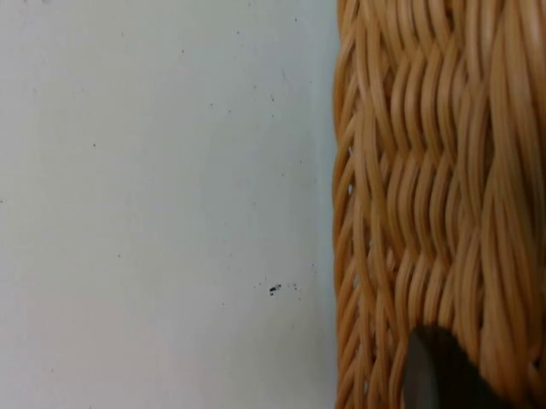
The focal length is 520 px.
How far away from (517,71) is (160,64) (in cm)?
14.8

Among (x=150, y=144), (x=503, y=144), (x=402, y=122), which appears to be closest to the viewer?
(x=503, y=144)

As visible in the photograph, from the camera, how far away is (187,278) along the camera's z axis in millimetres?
223

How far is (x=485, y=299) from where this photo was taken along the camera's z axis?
0.360ft

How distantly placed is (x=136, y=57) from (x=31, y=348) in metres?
0.114

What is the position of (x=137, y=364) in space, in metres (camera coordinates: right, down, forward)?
(-0.056, 0.061, 0.212)

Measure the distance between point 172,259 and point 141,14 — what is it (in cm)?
9.8

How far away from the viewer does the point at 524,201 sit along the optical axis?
0.333 feet

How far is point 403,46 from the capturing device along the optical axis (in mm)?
126

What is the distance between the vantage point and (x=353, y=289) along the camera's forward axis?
159 mm

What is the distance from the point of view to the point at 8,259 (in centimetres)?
17.8

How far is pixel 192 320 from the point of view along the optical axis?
0.744 feet

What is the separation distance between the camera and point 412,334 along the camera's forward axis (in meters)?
0.115

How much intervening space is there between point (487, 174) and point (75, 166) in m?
0.142

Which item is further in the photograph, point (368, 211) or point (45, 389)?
point (45, 389)

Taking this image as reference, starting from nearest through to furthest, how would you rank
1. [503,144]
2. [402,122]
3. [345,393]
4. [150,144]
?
[503,144] < [402,122] < [345,393] < [150,144]

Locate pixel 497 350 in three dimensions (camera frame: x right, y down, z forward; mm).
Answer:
(46, 28, 109)

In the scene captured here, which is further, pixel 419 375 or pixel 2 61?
pixel 2 61

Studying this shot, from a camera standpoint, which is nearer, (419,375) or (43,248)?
(419,375)

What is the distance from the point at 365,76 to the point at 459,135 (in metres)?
0.036

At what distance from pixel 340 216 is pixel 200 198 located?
8.5 centimetres

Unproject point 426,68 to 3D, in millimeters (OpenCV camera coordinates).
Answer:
(35, -33, 121)

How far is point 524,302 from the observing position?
107mm
